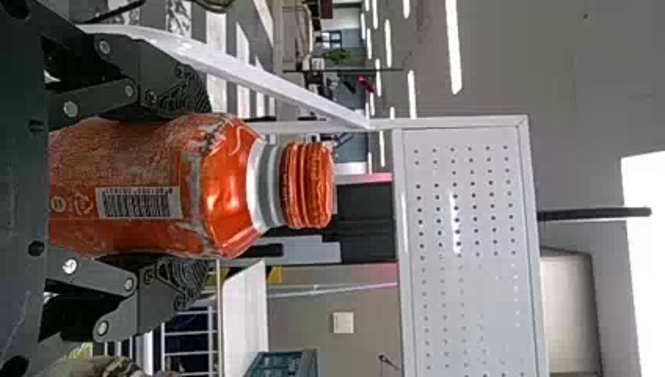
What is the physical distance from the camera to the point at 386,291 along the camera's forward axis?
2029mm

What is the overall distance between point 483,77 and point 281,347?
302.7 cm

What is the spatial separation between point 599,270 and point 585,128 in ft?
2.788

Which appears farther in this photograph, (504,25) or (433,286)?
(504,25)

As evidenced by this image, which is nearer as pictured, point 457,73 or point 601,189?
point 601,189

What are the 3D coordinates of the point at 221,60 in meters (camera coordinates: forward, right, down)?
(0.261, -0.085, -0.098)

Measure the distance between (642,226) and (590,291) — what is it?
0.710 meters

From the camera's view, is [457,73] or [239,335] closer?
[239,335]

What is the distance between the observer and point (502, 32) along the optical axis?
302.2 centimetres

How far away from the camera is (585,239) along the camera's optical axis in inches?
81.16

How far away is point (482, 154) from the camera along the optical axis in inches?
18.25

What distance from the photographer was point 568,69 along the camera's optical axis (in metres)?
2.189

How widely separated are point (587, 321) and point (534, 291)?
208.4cm

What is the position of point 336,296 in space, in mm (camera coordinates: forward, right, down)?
(2056, 23, 659)

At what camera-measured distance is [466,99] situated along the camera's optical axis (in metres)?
3.752

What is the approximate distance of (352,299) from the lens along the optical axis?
2.046 meters

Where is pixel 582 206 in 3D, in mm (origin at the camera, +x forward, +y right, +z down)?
(2061, 1531, 119)

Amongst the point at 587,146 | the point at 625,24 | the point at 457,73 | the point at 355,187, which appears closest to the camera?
the point at 355,187

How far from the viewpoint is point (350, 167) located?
26.107 ft

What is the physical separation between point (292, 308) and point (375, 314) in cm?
50.4

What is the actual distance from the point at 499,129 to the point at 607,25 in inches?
81.66

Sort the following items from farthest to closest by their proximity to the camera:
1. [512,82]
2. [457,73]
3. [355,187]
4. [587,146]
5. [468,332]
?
[457,73] → [512,82] → [587,146] → [355,187] → [468,332]

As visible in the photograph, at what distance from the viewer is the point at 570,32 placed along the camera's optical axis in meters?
2.182
